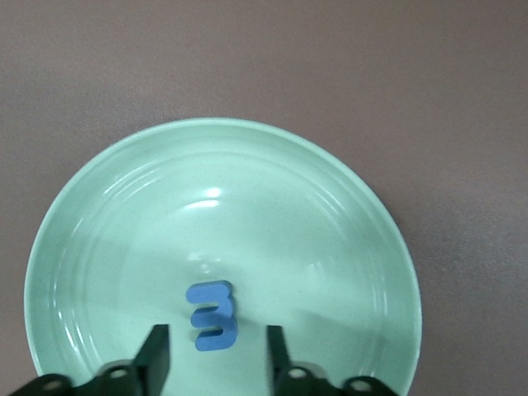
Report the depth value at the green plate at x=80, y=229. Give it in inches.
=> The camera is separated from the green plate at x=80, y=229 by 7.5 in.
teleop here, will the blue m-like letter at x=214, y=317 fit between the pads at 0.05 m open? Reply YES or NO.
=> YES.
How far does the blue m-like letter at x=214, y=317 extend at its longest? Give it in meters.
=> The true length of the blue m-like letter at x=214, y=317, not its pixel size, is 0.037 m.
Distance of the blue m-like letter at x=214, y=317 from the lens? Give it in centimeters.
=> The z-distance from the camera to the blue m-like letter at x=214, y=317 is 19.1 cm.
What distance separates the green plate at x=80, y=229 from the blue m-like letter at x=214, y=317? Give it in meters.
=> Going straight from the green plate at x=80, y=229 to the blue m-like letter at x=214, y=317 covers 0.086 m.
